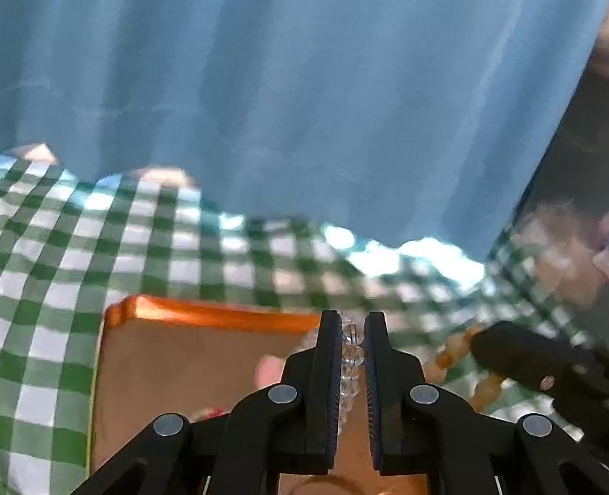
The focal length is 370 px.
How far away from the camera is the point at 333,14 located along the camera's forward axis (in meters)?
0.338

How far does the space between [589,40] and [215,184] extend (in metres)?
0.569

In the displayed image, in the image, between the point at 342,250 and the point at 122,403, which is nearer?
the point at 122,403

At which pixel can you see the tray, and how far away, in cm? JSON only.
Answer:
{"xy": [157, 358], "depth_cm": 28.5}

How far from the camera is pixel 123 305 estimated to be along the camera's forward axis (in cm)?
29.7

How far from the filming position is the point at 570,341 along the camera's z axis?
442mm

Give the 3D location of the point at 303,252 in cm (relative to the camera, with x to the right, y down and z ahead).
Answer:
(-0.1, 0.6, 46.5)

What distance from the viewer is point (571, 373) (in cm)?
12.2

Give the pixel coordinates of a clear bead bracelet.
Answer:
[350, 361]

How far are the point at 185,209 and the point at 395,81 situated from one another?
1.017 ft

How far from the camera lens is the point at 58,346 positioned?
245mm

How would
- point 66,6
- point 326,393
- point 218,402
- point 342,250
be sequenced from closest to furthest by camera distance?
point 326,393
point 218,402
point 66,6
point 342,250

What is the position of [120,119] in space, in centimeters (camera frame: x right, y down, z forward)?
(-22.8, -15.0, 39.1)

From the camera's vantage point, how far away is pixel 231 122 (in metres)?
0.407

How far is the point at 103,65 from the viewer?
1.089ft

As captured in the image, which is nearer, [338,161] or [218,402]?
[218,402]

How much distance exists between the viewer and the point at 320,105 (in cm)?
39.9

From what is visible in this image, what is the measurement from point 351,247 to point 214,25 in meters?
0.349

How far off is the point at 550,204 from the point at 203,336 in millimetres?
586
